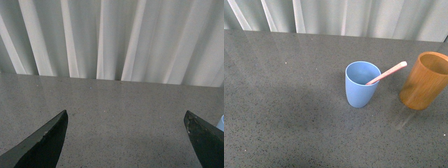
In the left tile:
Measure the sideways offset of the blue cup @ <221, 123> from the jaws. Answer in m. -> right 0.256 m
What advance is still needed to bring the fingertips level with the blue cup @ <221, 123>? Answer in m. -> 0.166 m
